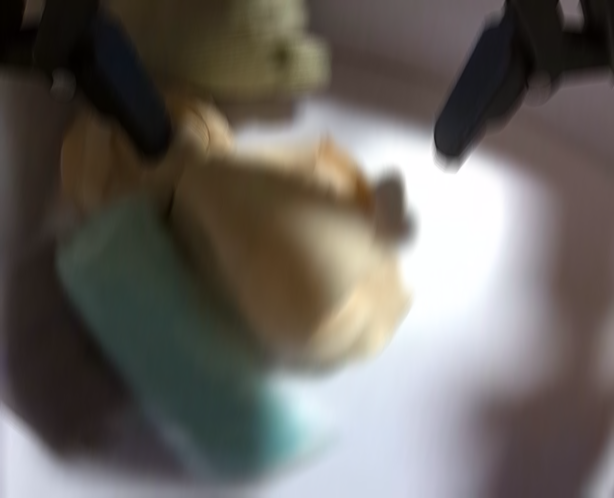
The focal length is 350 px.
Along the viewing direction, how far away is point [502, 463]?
roughly 125 millimeters

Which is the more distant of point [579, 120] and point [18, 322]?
point [579, 120]

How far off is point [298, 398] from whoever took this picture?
roughly 137 millimeters

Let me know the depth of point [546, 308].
roughly 150 millimeters

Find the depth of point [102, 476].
roughly 123 millimeters

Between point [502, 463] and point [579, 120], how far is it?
roughly 204 millimeters

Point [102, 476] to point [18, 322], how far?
roughly 85 millimeters

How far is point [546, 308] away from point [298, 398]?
roughly 130 millimeters

